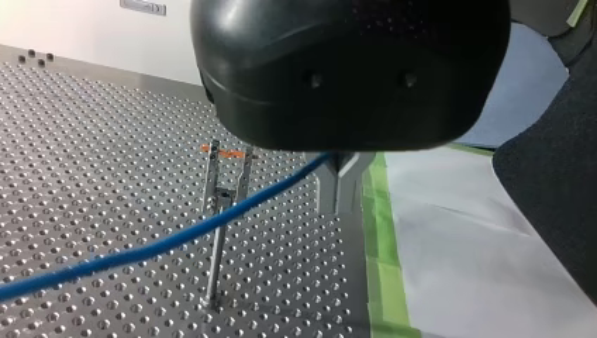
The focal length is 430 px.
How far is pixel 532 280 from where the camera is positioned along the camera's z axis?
53.4 centimetres

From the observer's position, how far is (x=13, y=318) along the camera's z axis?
0.337 meters

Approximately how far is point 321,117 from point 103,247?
394mm

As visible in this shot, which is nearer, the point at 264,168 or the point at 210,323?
the point at 210,323

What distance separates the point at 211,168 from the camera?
1.002 ft

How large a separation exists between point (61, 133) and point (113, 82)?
176 mm

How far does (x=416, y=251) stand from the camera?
1.705 feet

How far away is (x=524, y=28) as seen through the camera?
111.5 centimetres

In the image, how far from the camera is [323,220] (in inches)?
20.60

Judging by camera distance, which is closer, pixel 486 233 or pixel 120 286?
pixel 120 286

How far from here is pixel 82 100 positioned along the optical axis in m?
0.630

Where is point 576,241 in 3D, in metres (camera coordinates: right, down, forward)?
(0.387, 0.084, 0.607)

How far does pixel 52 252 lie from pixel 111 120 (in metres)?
0.258

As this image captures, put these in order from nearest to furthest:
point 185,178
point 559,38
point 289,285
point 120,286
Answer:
point 120,286 < point 289,285 < point 185,178 < point 559,38

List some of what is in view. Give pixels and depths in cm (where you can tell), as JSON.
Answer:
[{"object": "clip", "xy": [224, 195], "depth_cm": 32.5}, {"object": "blue cable", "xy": [176, 240]}]

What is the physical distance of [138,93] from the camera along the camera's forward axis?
68.5cm

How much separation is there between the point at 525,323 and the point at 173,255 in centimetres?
38.1

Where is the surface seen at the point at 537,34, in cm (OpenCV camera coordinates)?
(59.8, -37.8, 109.8)
